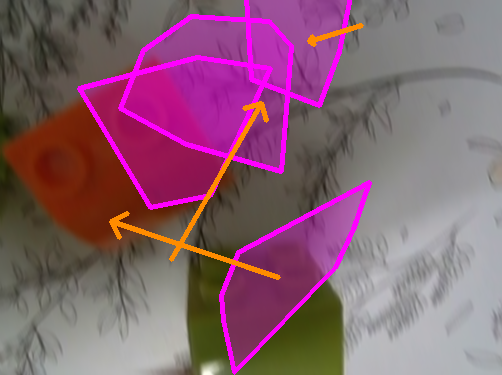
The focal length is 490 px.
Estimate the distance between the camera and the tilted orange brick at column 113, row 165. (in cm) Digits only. 8.6
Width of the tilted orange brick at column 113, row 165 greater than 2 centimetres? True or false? True.
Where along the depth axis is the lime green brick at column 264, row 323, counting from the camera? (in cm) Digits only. 10.1
